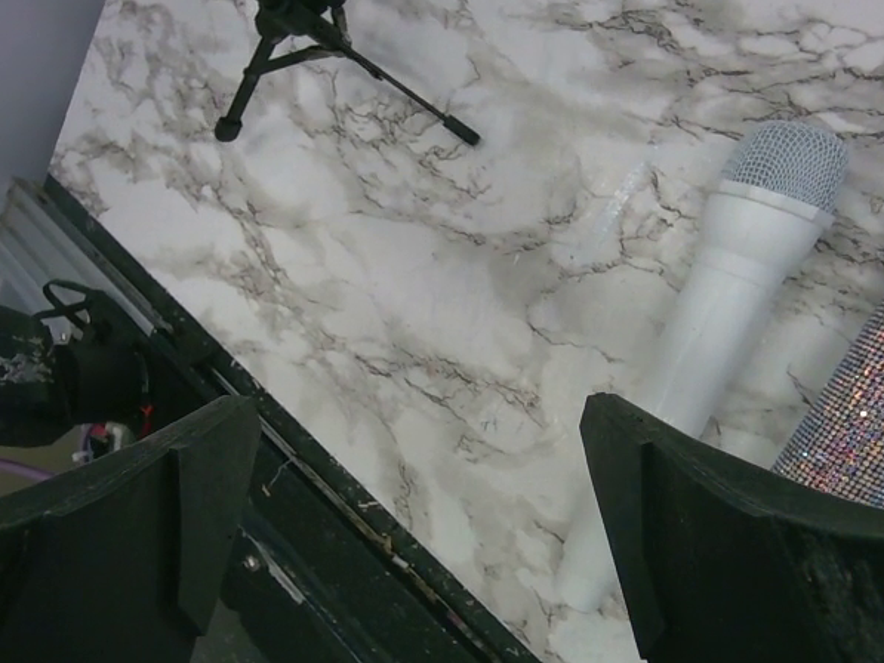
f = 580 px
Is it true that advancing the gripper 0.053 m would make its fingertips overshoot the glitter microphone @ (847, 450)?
Yes
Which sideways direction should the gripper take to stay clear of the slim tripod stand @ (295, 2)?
right
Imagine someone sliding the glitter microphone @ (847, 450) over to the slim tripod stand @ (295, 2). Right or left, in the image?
left
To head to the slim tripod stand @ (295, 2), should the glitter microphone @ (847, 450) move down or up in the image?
up
